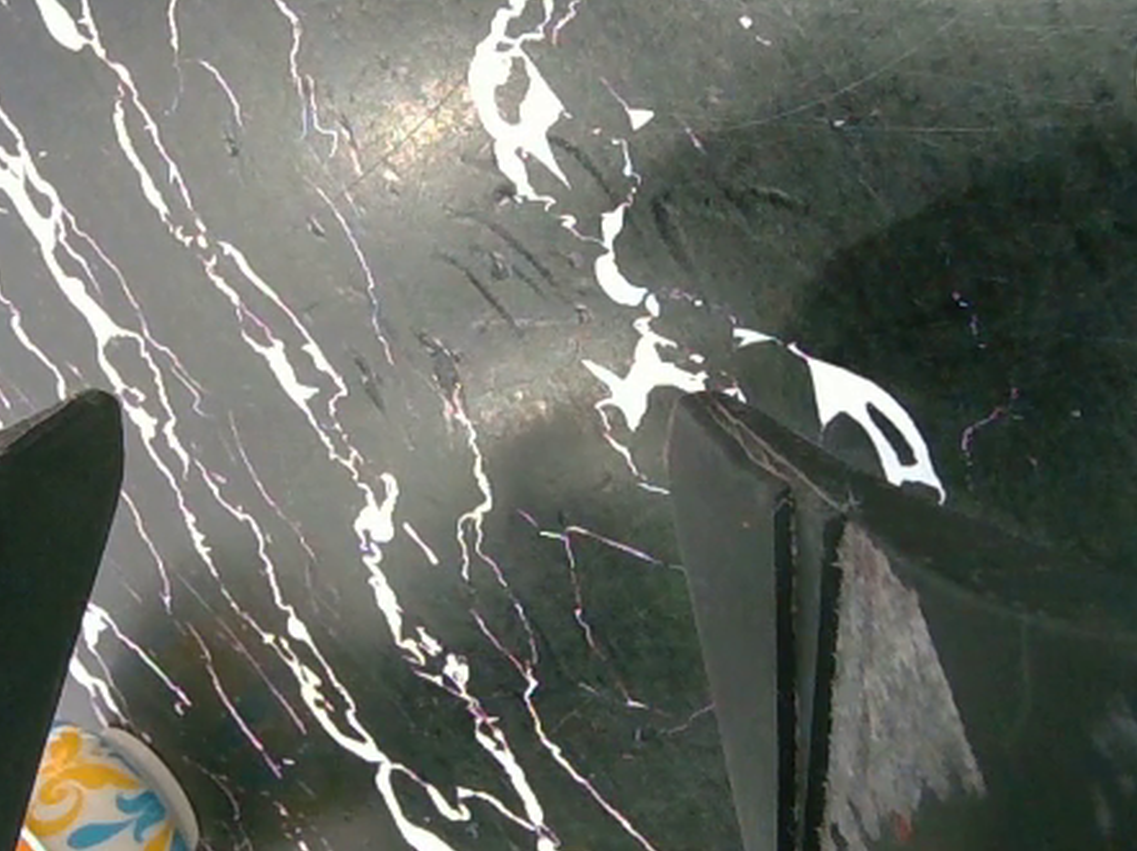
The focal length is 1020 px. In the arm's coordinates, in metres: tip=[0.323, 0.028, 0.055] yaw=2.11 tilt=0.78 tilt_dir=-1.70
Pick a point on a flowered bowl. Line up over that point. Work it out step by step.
Flowered bowl: at (106, 836)
Where the gripper would land: (545, 311)
Error right in the picture ≈ -0.122 m
Error up in the picture ≈ -0.200 m
Picture right, in the arm's axes = (cos(yaw), sin(yaw)) = (cos(2.11), sin(2.11)) = (-0.513, 0.858)
Picture up, in the arm's axes = (-sin(yaw), cos(yaw)) = (-0.858, -0.513)
Move = error right × picture right + error up × picture up = -0.122 × (-0.513, 0.858) + (-0.200) × (-0.858, -0.513) = (0.234, -0.002) m
New position = tip + move = (0.323, 0.028) + (0.234, -0.002) = (0.557, 0.026) m
Distance to move = √(0.234² + (-0.002)²) = 0.234 m
Lined up before the move (within 0.02 m)? 0.234 ≥ 0.02, so no
